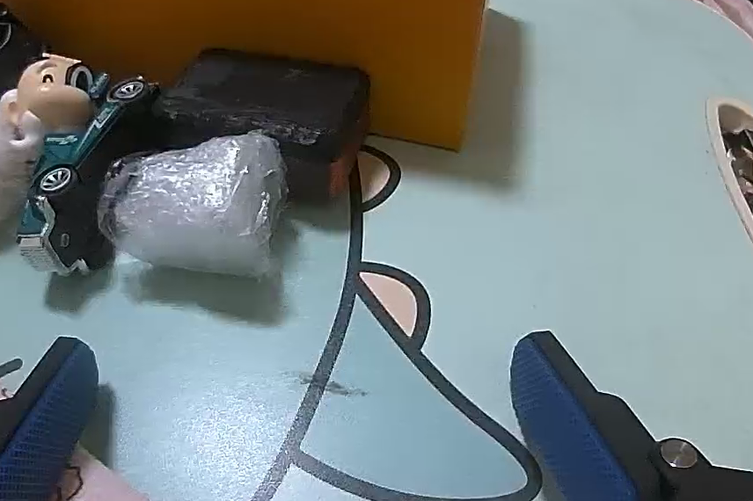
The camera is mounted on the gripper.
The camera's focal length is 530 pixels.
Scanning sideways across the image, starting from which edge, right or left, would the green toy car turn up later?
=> right
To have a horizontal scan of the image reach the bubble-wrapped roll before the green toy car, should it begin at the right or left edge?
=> right
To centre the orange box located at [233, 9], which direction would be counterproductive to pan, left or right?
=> right
